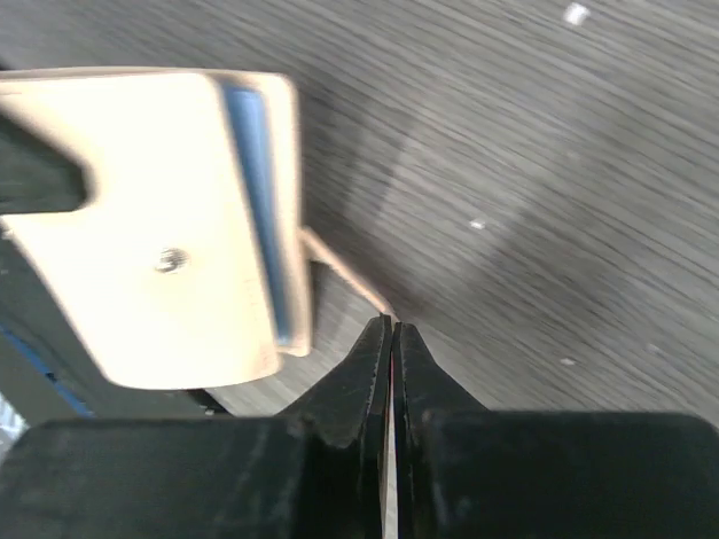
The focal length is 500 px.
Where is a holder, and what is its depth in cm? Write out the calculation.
Position in the image: (141, 219)
Endpoints: (108, 68), (244, 382)
Size in the image = √((244 − 108)² + (382 − 68)²) = 342 px
Real size ≈ 10.2 cm
Depth = focal length × real size / size in the image = 500 × 10.2 / 342 = 14.9 cm
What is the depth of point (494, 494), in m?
0.031
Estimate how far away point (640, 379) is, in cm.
14.0
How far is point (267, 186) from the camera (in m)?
0.140
